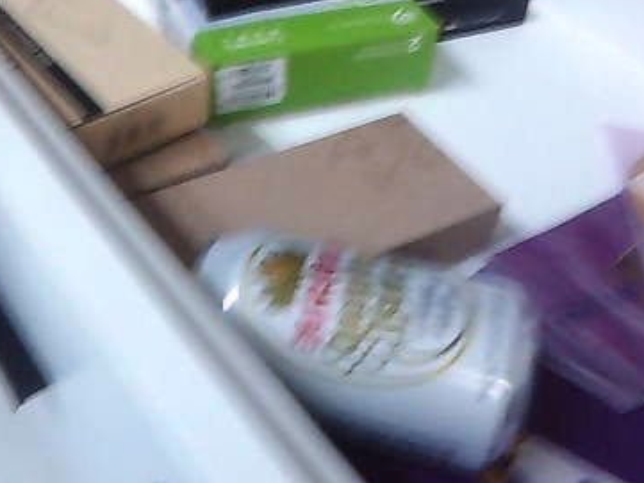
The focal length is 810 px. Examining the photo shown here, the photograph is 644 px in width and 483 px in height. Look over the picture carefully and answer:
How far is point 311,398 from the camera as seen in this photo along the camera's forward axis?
0.27 metres

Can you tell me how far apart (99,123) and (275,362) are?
6.28 inches

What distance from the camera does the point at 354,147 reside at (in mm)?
417

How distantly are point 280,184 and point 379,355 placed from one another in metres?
0.15

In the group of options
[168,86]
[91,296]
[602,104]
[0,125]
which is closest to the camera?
[91,296]

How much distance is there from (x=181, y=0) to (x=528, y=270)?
0.25 metres

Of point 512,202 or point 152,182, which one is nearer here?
point 152,182

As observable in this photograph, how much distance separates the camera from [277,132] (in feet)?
1.54

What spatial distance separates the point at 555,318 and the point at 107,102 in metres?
0.22

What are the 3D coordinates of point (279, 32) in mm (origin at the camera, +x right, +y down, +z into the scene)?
(-24, -118, 451)

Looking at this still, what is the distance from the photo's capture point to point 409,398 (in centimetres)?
26.5

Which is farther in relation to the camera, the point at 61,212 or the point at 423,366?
the point at 423,366

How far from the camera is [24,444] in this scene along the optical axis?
0.48 metres

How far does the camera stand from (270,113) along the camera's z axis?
47.0 cm

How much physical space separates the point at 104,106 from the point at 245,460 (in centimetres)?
23.4

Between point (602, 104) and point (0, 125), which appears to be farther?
point (602, 104)

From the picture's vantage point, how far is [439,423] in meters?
0.27

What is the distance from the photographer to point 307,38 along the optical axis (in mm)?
452

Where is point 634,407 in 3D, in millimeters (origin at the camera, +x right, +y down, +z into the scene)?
(120, 63, 334)

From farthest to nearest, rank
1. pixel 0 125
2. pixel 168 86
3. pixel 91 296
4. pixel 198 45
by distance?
1. pixel 198 45
2. pixel 168 86
3. pixel 0 125
4. pixel 91 296

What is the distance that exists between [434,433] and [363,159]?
177mm

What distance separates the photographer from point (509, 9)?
565 millimetres

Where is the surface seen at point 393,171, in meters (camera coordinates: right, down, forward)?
(0.035, -0.035, 0.407)
